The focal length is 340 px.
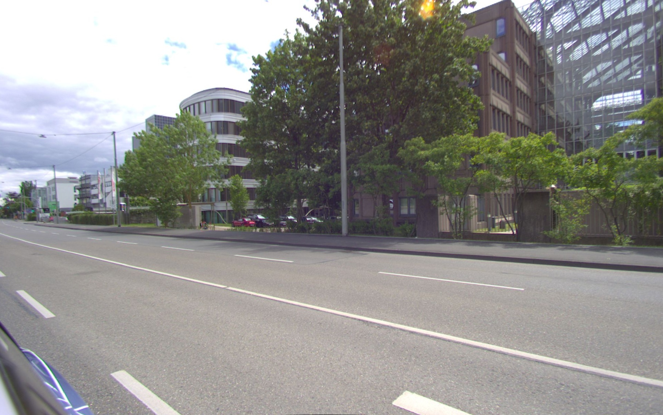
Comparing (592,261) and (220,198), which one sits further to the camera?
(220,198)

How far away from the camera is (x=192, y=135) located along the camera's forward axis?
30.7 meters

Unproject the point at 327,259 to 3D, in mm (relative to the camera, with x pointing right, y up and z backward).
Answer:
(35, -1640, -10883)

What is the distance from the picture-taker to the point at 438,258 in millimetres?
10447

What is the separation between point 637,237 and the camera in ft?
43.1

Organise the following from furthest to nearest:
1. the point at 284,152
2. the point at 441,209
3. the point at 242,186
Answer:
the point at 242,186
the point at 284,152
the point at 441,209

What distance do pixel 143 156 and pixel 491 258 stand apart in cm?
3083

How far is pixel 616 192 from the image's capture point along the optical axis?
11.1 meters

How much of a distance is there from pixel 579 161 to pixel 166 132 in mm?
29889

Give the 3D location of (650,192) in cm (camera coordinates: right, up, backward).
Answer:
(1123, 46, -1194)

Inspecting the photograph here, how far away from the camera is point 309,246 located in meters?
14.3

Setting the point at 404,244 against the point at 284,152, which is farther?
the point at 284,152

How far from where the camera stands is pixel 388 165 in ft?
51.1

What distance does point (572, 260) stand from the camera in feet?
28.1

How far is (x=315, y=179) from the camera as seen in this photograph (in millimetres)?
19568

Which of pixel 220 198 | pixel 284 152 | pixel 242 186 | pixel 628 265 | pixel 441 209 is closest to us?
pixel 628 265

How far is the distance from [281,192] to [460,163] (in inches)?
421

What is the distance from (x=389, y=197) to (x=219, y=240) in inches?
370

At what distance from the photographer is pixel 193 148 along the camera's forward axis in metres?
33.4

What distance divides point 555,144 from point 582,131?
59.4m

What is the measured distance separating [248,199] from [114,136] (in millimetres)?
17545

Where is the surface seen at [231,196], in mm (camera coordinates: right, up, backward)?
(-13032, 1247, -47242)

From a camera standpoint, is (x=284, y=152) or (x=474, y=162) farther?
(x=284, y=152)
